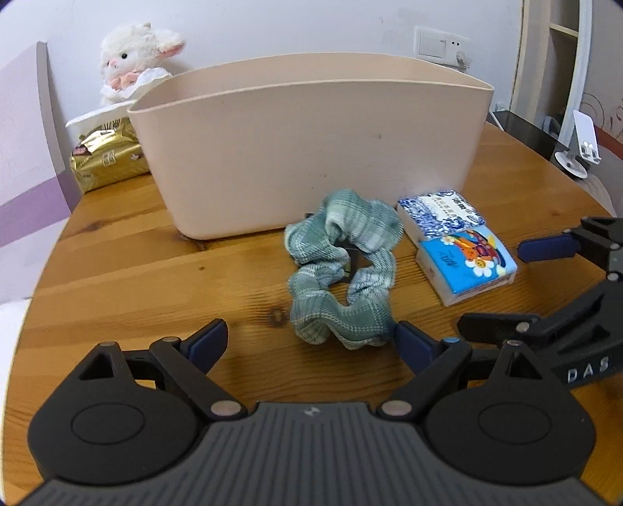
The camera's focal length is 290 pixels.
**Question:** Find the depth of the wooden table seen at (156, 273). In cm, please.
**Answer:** 21.0 centimetres

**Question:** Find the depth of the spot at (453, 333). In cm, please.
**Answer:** 16.4 centimetres

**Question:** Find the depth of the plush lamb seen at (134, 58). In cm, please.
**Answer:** 31.5 centimetres

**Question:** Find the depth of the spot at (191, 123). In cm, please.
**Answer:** 14.7 centimetres

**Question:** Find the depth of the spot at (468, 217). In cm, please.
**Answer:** 21.1 centimetres

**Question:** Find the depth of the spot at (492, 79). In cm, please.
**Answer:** 60.7 centimetres

